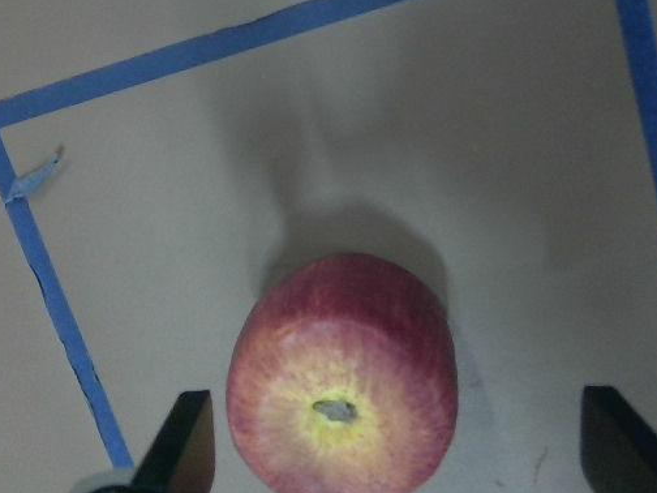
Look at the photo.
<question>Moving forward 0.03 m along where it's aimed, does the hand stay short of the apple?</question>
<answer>Nope.</answer>
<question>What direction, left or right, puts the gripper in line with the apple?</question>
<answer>Left.</answer>
